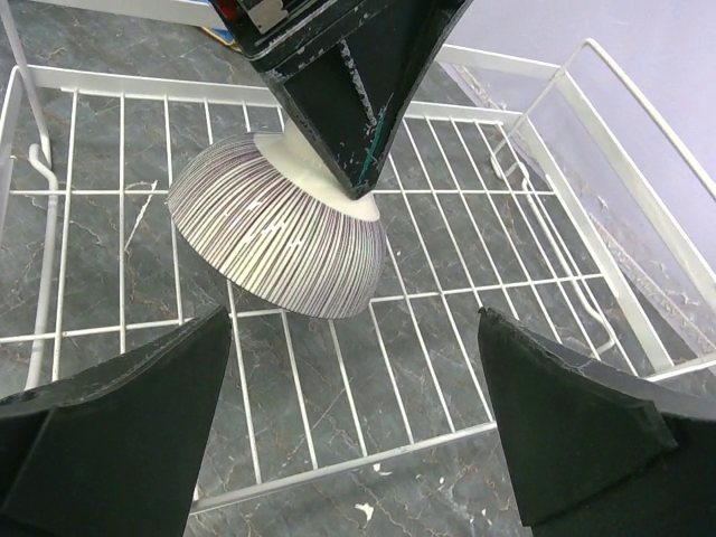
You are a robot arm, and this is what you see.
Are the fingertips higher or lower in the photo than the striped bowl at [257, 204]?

lower

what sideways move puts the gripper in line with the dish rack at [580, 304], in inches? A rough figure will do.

8 inches right

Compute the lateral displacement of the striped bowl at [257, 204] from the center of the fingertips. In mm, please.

37 millimeters left

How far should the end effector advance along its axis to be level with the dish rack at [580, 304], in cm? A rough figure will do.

about 14 centimeters

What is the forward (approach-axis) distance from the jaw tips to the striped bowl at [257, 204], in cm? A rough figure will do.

about 5 centimeters

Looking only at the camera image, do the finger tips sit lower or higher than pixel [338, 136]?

lower

